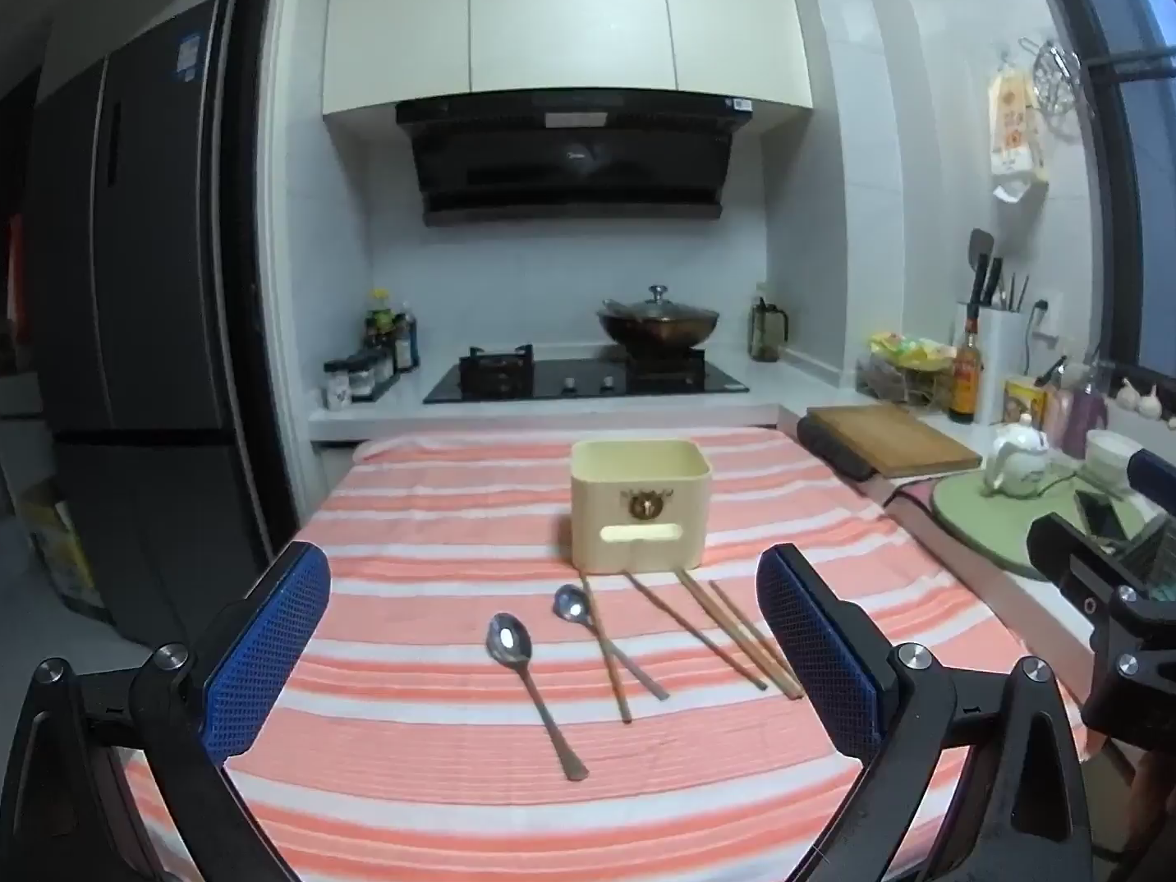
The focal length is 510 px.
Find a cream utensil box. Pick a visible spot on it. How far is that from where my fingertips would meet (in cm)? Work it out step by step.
Where the fingertips would meet: at (540, 534), depth ≈ 13.1 cm
Cream utensil box: at (639, 494), depth ≈ 53.5 cm
Ahead = object depth - fingertip depth = 53.5 - 13.1 = 40.4 cm
Right of the fingertips ≈ 10.6 cm
Down from the fingertips ≈ 6.5 cm
Total distance = √(ahead² + right² + down²) = √(40.4² + 10.6² + 6.5²) = 42.3 cm
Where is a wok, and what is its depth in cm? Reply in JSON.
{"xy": [653, 328], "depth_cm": 115.3}
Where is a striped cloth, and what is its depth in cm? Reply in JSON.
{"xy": [402, 776], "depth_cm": 29.7}
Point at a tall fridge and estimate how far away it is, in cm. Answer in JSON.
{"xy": [124, 301], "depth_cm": 89.6}
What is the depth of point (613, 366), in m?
1.37
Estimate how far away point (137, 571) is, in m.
1.08
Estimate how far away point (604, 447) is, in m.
0.65
